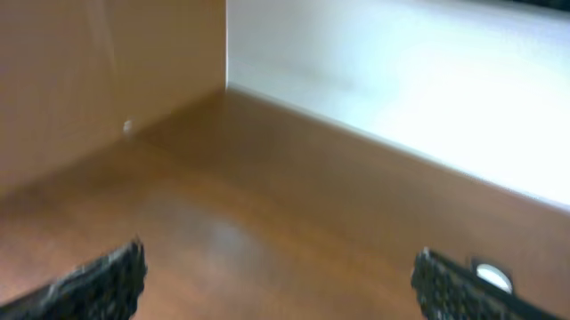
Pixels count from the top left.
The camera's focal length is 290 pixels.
Operator: Camera-to-spot at 488,275 range?
A: 90.6 centimeters
B: 51.4 centimeters
Robot: B: 51.4 centimeters
Operator: Guess how far the spot at 279,269 is from the lens.
A: 45.9 centimeters
B: 27.0 centimeters
Robot: A: 45.9 centimeters
Operator: Please compare the spot at 213,176 and the spot at 434,66 and say which is nearer to the camera.
A: the spot at 434,66
B: the spot at 213,176
Robot: B: the spot at 213,176
Operator: How far away does the spot at 480,202 sit from the point where this was shot?
A: 68.6 centimeters
B: 40.7 centimeters
Robot: A: 68.6 centimeters
Operator: From where this photo was taken, how far away is the spot at 197,300?
A: 40.0 centimeters
B: 18.9 centimeters
Robot: A: 40.0 centimeters
Operator: The spot at 295,15 closer than 200 centimeters to the lens?
A: Yes
B: No
Robot: A: Yes
Operator: Can you measure the spot at 295,15 to the spot at 480,202?
A: 66.6 centimeters
B: 133.2 centimeters
Robot: A: 66.6 centimeters
